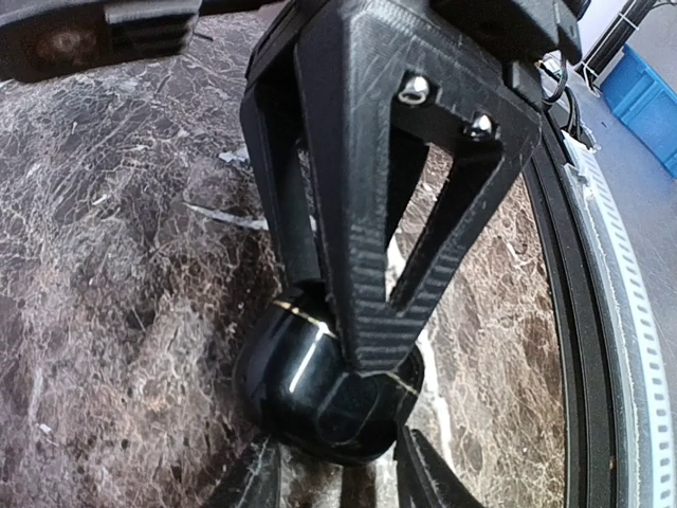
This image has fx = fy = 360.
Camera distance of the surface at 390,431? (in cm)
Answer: 9.2
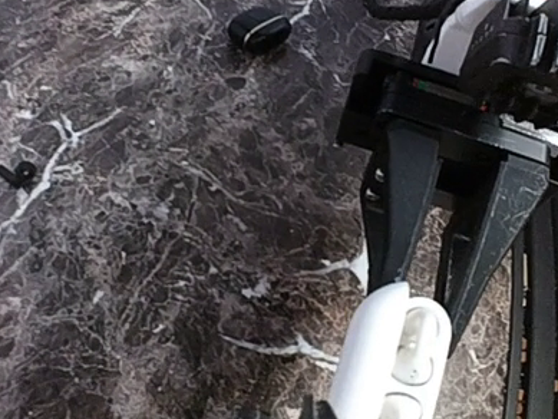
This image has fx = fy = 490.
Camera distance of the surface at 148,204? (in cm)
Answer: 31.2
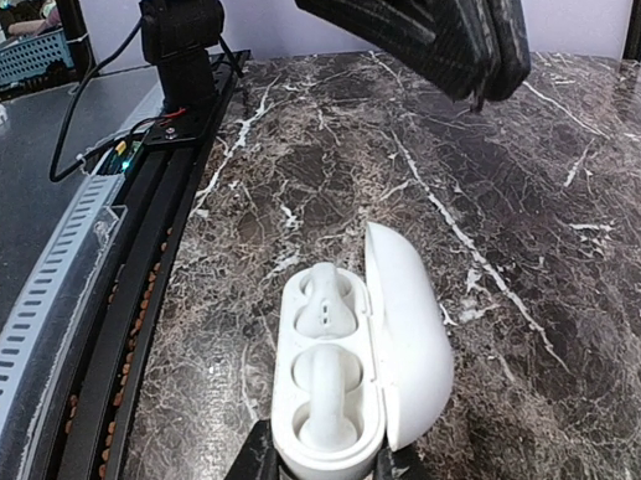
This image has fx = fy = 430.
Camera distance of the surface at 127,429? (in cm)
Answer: 19.9
